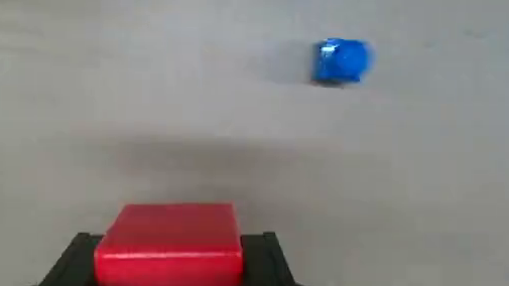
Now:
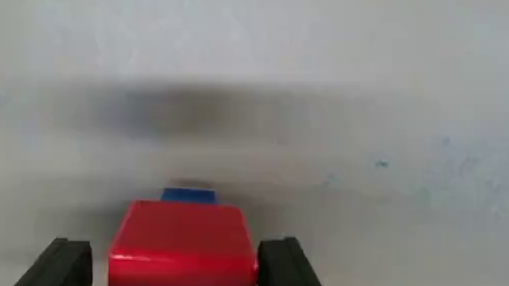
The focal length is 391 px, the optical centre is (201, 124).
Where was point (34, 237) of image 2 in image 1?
[222, 76]
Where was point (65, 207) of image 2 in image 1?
[246, 55]
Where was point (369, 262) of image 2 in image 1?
[462, 105]
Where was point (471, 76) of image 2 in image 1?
out of view
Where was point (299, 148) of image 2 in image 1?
[414, 17]
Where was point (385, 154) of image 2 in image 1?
[476, 24]
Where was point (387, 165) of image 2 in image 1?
[477, 32]
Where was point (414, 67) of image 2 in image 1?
out of view
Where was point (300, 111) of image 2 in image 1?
out of view
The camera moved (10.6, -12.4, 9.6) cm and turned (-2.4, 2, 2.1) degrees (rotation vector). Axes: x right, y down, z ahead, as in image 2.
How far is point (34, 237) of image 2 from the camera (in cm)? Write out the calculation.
Same point in image 1: (222, 76)
Lens distortion: small
Corrected for the turn = (222, 76) rotated by (2.4, -2, -2.1) degrees = (206, 59)
Parallax in y = 59 - 237 = -178 px
Pixels from centre = 59 - 124 = -65 px
Depth = (focal length * move down - pixels from centre * move ahead) / parallax = (391 * (-12.4) - (-65) * 9.6) / (-178) = (-4848.4 - (-624)) / (-178) = -4224.4 / (-178) = 23.7 cm
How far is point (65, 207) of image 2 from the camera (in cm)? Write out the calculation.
Same point in image 1: (246, 55)
Lens distortion: small
Corrected for the turn = (246, 55) rotated by (2.4, -2, -2.1) degrees = (230, 37)
Parallax in y = 37 - 207 = -170 px
Pixels from centre = 37 - 124 = -87 px
Depth = (focal length * move down - pixels from centre * move ahead) / parallax = (391 * (-12.4) - (-87) * 9.6) / (-170) = (-4848.4 - (-835.2)) / (-170) = -4013.2 / (-170) = 23.6 cm
